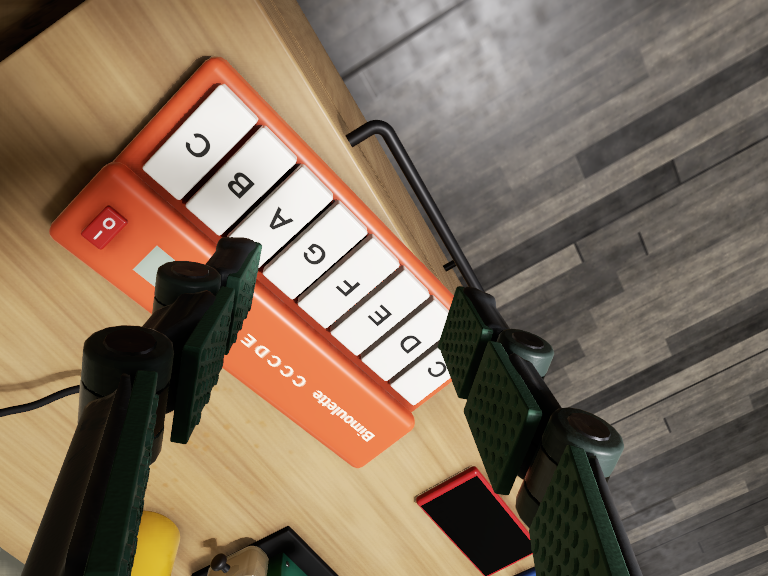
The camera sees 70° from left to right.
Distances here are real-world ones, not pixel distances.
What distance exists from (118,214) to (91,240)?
24 mm

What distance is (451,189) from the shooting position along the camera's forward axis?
1.244 m

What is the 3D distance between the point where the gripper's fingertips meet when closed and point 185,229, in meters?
0.235

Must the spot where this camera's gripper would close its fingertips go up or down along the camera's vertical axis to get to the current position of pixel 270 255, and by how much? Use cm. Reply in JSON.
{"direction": "up", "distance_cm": 3.3}

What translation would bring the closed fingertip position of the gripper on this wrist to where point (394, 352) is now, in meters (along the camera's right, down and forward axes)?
(0.017, 0.039, 0.256)

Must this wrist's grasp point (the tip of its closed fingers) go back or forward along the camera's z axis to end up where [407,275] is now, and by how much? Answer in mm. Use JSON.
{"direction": "forward", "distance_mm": 229}

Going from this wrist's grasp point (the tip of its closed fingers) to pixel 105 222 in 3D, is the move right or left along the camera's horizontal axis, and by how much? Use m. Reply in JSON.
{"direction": "left", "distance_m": 0.167}

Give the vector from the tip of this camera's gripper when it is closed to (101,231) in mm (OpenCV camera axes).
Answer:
(-170, -46, 180)

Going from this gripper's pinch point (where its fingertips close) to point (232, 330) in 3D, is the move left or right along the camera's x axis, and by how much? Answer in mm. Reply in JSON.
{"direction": "left", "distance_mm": 33}

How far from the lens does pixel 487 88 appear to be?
1155mm

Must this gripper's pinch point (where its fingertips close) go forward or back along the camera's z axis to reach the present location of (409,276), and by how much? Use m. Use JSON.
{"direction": "forward", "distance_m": 0.229}

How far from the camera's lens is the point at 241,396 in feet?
1.566

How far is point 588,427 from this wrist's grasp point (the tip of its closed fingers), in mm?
76

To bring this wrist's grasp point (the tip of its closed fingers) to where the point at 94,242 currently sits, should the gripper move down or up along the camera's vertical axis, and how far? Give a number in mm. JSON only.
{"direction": "up", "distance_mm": 39}

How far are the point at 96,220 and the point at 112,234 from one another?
0.48 inches

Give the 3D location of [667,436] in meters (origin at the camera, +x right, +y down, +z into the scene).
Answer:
(0.838, 0.439, 1.635)

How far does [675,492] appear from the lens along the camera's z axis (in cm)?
174.4

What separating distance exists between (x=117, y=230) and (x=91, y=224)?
0.015 m

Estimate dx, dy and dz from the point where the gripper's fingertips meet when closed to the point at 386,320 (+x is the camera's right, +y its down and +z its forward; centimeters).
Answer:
(1.1, 1.4, 24.3)

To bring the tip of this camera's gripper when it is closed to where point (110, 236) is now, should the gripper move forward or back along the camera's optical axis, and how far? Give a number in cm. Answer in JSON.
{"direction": "forward", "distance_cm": 18.2}
